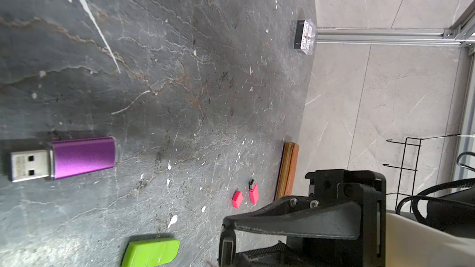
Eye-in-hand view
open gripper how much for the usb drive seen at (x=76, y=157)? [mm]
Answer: 17 mm
